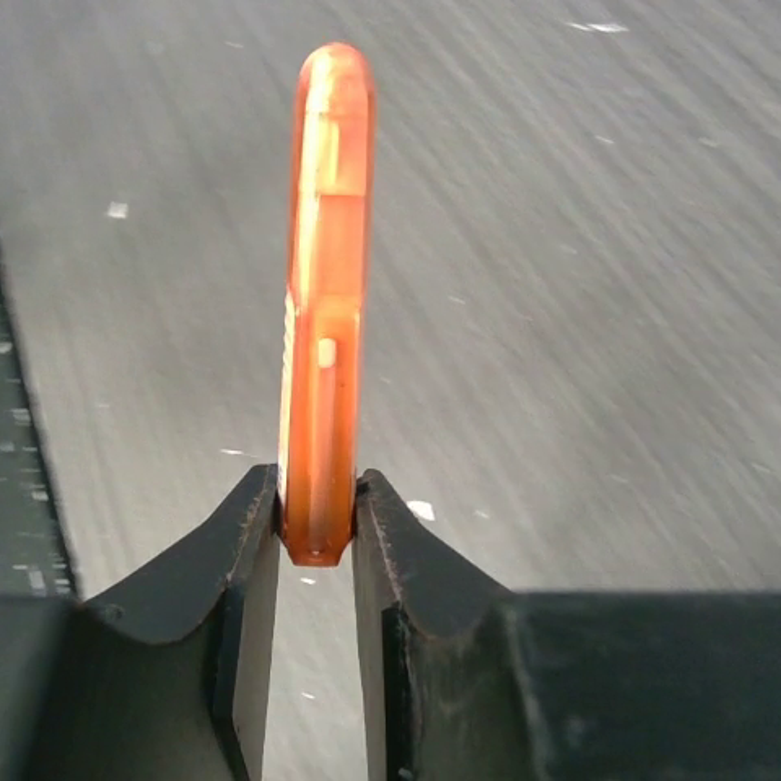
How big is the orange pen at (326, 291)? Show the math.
Real size ~ 8.0 cm
Endpoints: (312, 566), (339, 44)
Apparent size = sqrt((339 - 312)**2 + (566 - 44)**2) = 523 px
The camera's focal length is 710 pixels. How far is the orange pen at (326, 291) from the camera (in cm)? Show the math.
Depth = focal length * real size / apparent size = 710 * 8.0 / 523 = 10.9 cm
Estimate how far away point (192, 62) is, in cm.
45.2
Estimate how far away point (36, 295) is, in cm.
46.3
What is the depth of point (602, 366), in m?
0.289
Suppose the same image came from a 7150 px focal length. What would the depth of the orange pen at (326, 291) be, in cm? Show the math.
Depth = focal length * real size / apparent size = 7150 * 8.0 / 523 = 109.4 cm
